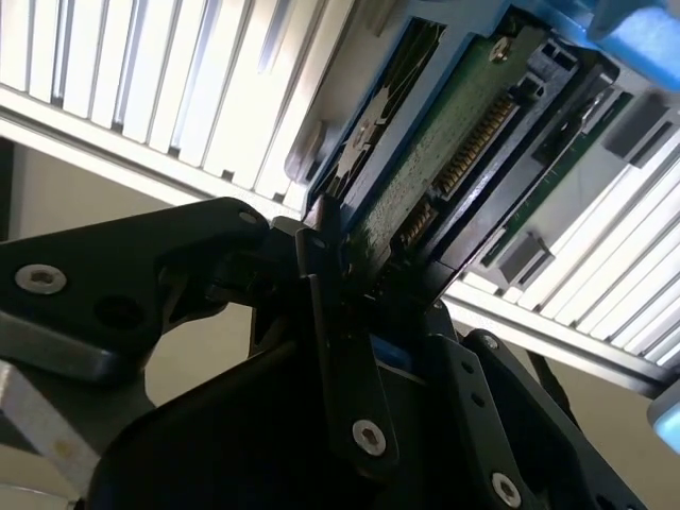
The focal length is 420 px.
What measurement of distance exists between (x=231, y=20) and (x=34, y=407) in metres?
0.264

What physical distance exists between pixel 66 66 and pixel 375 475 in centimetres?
33.4

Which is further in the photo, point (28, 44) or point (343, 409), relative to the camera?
point (28, 44)

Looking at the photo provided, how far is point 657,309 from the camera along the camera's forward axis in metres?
0.353

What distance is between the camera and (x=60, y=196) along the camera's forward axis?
1.289 metres

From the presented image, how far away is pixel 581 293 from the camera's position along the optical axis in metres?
0.351

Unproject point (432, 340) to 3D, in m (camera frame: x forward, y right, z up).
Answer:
(0.107, 0.024, -0.022)

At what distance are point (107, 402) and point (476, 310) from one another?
34.9 centimetres

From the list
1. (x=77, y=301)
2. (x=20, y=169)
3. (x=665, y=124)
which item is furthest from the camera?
(x=20, y=169)

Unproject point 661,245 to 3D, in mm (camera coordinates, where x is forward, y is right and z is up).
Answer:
(320, 249, 6)

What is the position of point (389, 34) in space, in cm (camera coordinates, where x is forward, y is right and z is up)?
(25.2, 3.1, 13.2)

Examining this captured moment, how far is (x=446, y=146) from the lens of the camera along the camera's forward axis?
0.106 metres

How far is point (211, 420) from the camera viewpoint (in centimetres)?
6.5

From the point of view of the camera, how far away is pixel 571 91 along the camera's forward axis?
0.293 ft

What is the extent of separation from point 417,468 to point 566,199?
0.932ft

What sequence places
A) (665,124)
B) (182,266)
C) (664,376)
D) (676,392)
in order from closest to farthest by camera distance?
(182,266)
(665,124)
(676,392)
(664,376)

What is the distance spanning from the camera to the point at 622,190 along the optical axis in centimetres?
30.0

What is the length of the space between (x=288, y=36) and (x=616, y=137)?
0.724 feet

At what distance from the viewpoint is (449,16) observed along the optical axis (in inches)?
4.83

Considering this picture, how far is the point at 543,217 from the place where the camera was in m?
0.310

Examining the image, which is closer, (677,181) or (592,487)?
(592,487)

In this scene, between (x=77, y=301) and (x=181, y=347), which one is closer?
(x=77, y=301)

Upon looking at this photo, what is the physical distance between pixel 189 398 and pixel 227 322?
1.591 m
